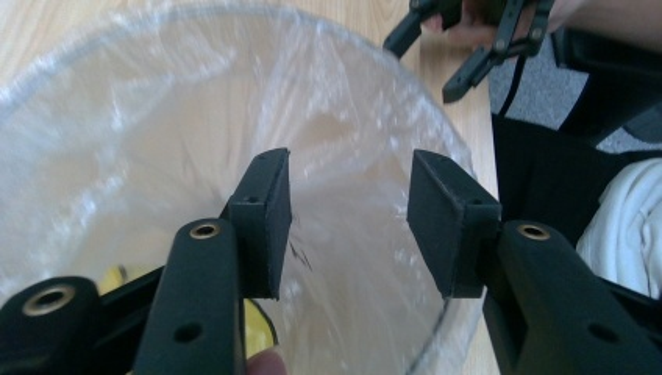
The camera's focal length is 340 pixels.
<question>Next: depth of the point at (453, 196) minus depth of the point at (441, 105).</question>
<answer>Roughly -23.8 cm</answer>
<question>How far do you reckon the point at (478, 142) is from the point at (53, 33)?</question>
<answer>Roughly 42.0 cm</answer>
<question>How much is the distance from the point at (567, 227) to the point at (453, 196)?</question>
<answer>Roughly 36.9 cm</answer>
